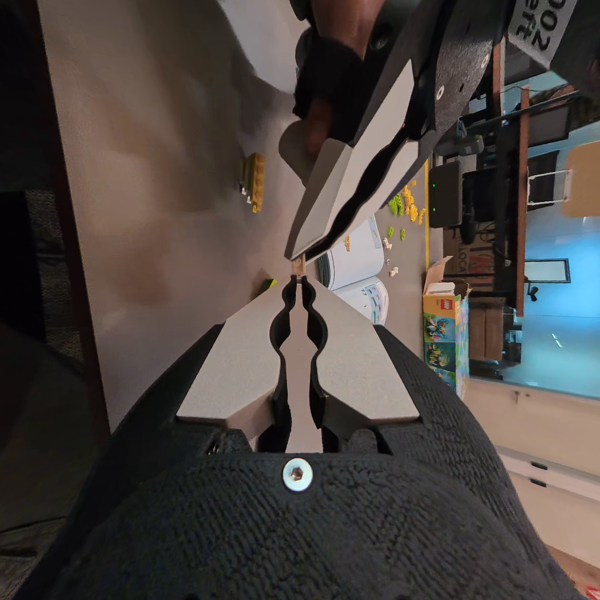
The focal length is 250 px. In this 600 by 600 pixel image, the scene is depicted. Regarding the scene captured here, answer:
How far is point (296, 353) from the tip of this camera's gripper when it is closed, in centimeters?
9.1

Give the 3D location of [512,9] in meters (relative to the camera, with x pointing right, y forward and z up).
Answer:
(0.102, 0.121, 0.140)

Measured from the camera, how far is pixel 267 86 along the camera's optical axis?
0.625ft

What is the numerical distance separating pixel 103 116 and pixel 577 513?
17.478 feet

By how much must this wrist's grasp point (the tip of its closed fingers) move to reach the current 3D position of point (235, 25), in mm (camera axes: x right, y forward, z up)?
(-42, 14, 169)

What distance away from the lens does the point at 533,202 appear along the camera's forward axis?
1.372 meters

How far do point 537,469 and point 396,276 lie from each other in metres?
4.605

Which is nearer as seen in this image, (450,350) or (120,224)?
(120,224)

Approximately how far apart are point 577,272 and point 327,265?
4.040 m

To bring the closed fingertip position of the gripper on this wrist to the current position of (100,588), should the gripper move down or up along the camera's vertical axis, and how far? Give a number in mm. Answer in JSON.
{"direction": "down", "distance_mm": 57}

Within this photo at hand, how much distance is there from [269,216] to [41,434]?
194 mm

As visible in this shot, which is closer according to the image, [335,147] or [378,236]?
[335,147]

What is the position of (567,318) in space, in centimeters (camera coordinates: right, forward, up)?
(311.9, 293.7, -21.7)

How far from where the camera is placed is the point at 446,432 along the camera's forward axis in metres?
0.061

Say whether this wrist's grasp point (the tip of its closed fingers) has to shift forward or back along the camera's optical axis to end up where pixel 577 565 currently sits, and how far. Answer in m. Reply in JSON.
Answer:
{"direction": "forward", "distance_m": 2.008}

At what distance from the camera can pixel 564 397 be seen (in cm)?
297.8

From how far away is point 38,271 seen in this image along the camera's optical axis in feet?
0.454

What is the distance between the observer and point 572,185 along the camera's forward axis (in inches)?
48.82

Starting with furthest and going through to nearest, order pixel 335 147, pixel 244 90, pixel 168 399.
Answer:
pixel 244 90, pixel 335 147, pixel 168 399

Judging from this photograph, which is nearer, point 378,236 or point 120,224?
point 120,224

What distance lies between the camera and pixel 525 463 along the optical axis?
3.292 metres

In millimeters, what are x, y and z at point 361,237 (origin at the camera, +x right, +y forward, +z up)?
(71, 291, 72)

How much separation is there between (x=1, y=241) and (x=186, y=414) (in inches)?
5.78

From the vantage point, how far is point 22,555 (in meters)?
0.169

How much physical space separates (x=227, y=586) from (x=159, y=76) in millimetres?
196

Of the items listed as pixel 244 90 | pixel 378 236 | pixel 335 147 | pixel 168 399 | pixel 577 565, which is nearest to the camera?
pixel 168 399

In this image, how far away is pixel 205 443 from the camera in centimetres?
5.9
